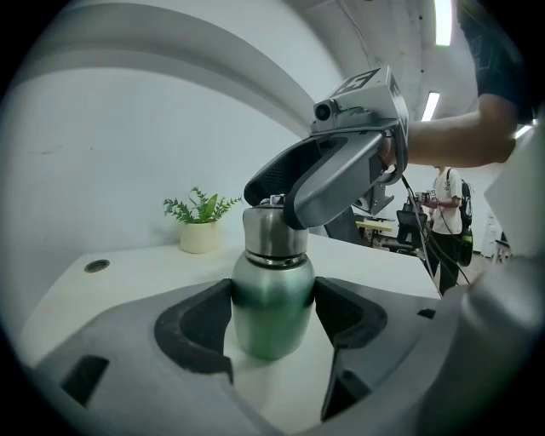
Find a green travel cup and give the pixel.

(271,286)

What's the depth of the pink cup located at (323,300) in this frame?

I don't see the pink cup anywhere in the frame.

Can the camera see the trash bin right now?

Nope.

